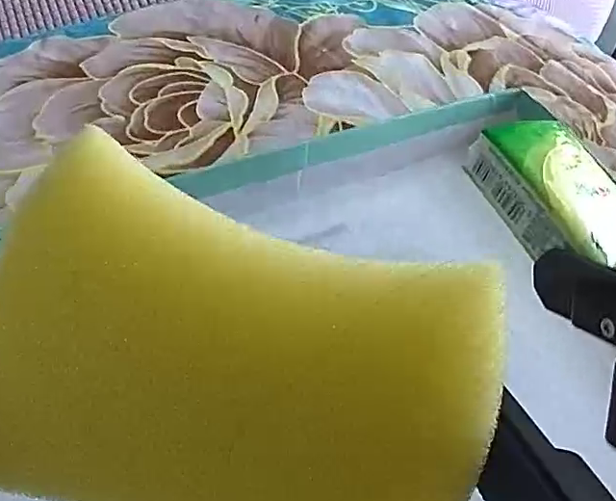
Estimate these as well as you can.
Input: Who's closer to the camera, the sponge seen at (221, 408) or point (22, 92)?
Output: the sponge seen at (221, 408)
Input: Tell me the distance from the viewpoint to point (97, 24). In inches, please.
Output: approx. 12.8 in
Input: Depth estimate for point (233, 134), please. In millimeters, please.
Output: approx. 272 mm
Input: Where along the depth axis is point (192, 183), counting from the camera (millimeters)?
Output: approx. 214 mm
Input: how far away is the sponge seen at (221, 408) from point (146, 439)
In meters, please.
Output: approx. 0.014 m
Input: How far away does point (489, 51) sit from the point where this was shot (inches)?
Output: approx. 13.4 in
